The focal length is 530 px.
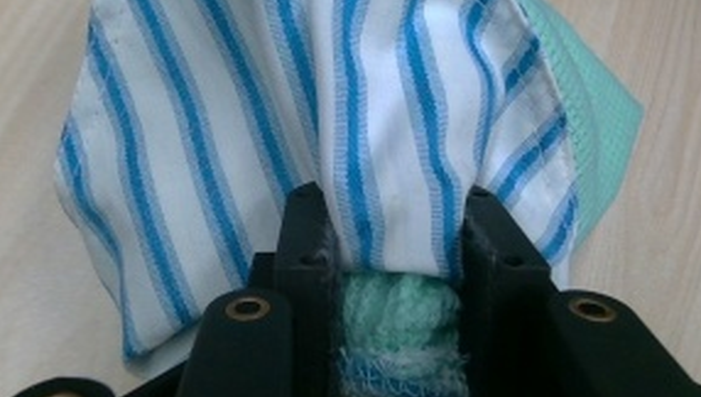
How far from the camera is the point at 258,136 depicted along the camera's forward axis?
0.363 ft

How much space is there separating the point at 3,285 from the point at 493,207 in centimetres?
14.5

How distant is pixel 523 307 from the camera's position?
3.06 inches

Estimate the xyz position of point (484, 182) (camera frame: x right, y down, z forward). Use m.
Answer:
(0.026, -0.003, 0.103)

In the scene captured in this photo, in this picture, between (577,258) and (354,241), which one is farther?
(577,258)

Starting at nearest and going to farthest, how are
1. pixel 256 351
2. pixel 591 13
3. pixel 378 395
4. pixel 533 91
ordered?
pixel 256 351
pixel 378 395
pixel 533 91
pixel 591 13

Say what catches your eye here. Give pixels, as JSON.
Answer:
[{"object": "cloth", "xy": [312, 82]}]

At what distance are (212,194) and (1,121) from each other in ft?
0.34

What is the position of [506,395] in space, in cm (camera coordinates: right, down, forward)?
(2.3, 3.0, 8.1)

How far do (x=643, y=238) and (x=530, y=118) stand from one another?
11.6 centimetres

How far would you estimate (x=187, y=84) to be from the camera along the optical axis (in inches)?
4.37

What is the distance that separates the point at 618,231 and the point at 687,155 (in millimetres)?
45

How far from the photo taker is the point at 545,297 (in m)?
0.08

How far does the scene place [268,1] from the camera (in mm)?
93

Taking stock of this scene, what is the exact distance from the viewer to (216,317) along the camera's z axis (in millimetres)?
69

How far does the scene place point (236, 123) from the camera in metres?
0.11

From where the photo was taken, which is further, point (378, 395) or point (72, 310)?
point (72, 310)

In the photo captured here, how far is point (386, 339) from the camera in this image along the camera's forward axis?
8.7cm
